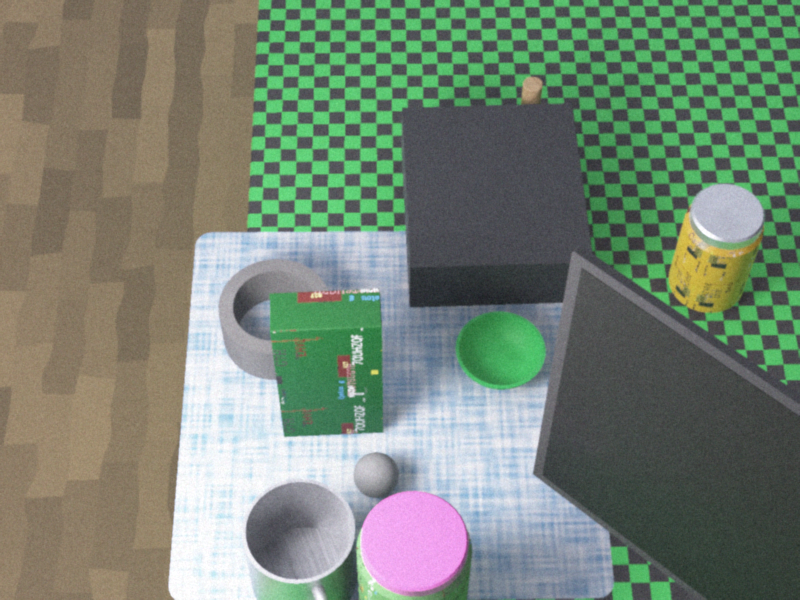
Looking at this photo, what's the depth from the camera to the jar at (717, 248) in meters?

about 1.32 meters

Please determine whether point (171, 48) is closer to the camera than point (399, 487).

no

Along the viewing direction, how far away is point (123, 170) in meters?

about 2.44 meters

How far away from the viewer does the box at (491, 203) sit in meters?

about 1.39 meters

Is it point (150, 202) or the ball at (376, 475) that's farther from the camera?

point (150, 202)

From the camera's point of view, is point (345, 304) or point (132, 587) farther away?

point (132, 587)

